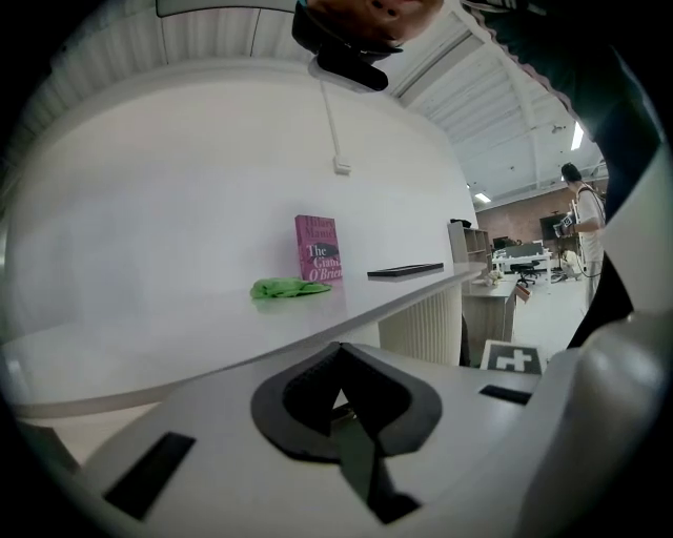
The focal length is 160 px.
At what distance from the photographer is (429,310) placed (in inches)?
15.25

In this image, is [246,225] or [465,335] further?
[465,335]

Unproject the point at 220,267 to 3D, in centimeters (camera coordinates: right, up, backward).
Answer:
(-40.9, -0.1, -48.4)

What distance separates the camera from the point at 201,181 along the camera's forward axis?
0.457m

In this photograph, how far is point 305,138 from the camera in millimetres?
661

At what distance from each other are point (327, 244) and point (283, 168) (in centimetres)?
40.1

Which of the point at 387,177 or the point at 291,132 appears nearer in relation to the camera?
the point at 291,132

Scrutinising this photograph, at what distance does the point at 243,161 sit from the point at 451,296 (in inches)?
35.44

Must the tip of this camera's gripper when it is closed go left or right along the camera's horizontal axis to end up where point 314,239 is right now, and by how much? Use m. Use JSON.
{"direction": "left", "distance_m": 0.083}

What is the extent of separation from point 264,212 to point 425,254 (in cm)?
95.8

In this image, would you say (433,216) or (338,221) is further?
(433,216)

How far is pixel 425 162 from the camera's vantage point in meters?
1.130

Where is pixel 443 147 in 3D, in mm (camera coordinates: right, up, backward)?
(1288, 1454, -1437)

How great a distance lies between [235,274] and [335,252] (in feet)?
1.232

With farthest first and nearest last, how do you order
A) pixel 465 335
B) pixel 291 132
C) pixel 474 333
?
1. pixel 474 333
2. pixel 465 335
3. pixel 291 132

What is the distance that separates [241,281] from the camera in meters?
0.513

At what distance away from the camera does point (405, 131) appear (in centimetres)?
107.5

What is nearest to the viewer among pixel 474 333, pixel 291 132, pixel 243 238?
pixel 243 238

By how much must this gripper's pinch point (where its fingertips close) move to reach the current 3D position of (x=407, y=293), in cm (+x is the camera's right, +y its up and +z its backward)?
(11.1, 0.8, -14.3)

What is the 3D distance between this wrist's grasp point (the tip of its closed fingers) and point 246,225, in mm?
583

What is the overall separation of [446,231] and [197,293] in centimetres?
159.1

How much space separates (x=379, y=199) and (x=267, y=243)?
0.627m

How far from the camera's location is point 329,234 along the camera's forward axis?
1.887 feet

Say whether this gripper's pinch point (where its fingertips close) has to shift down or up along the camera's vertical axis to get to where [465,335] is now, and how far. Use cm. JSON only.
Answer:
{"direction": "down", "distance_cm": 36.1}

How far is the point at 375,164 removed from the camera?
0.847m

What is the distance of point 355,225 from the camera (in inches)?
29.06

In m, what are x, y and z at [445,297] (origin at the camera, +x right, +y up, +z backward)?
(0.299, -0.085, -0.385)
